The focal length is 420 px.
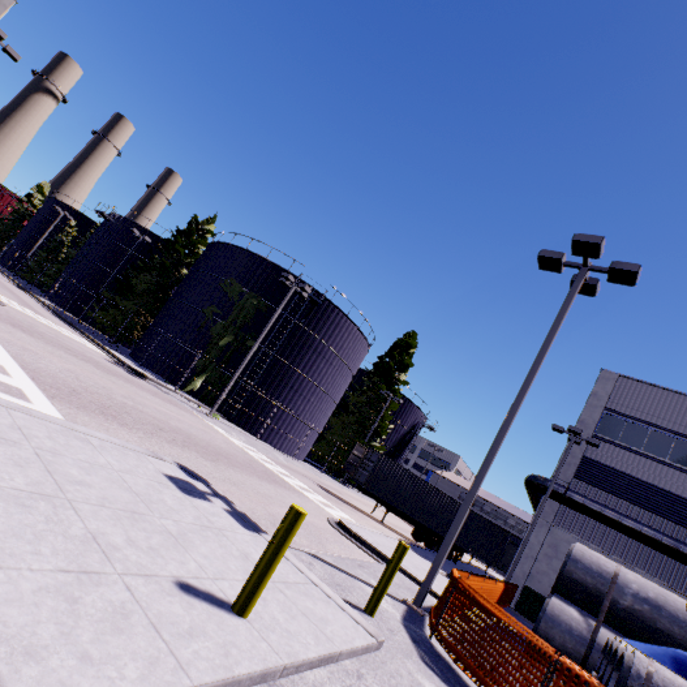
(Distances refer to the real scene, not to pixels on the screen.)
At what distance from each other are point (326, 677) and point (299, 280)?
1100 inches

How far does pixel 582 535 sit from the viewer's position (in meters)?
23.5

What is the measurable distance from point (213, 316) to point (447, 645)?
28.3 metres

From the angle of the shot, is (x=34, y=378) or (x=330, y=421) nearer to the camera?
(x=34, y=378)

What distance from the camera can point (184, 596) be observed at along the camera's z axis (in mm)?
3855

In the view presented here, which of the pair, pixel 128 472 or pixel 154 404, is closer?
pixel 128 472

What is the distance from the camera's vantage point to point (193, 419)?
20179 millimetres

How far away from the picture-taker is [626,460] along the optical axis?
24347mm

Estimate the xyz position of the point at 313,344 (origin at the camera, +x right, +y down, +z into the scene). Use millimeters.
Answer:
(-2554, 110, 33289)

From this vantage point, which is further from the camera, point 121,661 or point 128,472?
point 128,472

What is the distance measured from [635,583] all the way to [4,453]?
15.8 meters

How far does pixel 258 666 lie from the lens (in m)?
3.52

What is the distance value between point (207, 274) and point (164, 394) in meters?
13.7

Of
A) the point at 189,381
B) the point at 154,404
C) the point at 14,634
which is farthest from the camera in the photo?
the point at 189,381

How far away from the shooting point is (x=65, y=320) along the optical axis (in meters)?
29.9

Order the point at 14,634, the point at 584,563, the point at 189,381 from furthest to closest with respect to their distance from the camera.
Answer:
the point at 189,381 > the point at 584,563 > the point at 14,634

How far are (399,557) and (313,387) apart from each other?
2688 centimetres

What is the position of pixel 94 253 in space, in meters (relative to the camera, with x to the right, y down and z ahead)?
(-27.94, -10.03, 45.17)

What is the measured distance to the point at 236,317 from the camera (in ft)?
103

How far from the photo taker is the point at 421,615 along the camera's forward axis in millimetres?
9289

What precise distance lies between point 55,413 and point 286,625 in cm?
617

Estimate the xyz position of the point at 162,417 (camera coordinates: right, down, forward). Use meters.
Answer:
(-6.72, 2.73, 14.90)

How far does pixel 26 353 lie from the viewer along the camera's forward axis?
11.4 meters
